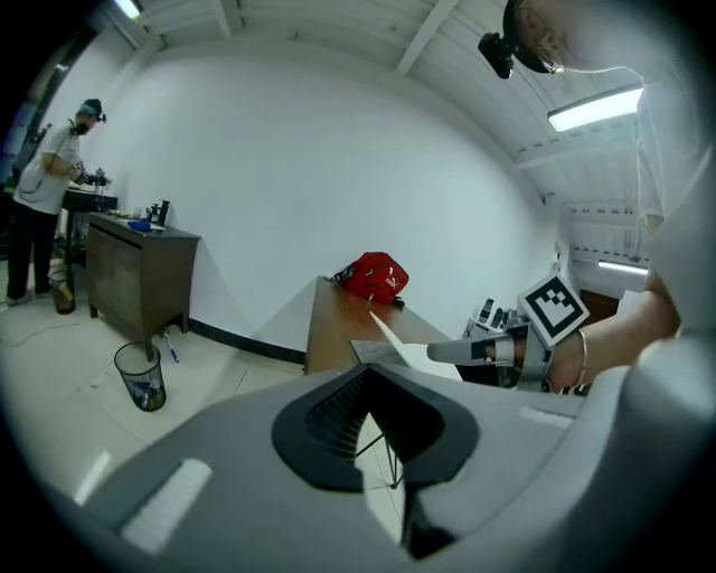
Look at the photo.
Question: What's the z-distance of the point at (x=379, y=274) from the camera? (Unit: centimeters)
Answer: approximately 96.9 centimeters

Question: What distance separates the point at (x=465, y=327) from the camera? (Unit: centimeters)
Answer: approximately 156.1 centimeters

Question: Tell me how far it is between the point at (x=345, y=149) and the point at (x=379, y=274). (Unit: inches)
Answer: approximately 35.6 inches

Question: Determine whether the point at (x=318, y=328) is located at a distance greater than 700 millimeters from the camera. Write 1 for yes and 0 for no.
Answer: 0

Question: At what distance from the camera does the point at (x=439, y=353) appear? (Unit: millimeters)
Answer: approximately 197 millimeters

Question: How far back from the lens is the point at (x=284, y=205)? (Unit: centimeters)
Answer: approximately 98.2 centimeters

